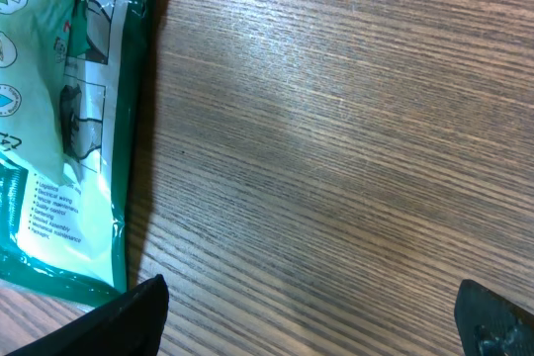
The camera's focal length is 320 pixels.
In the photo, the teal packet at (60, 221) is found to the left of the gripper.
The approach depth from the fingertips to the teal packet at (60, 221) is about 0.063 meters.
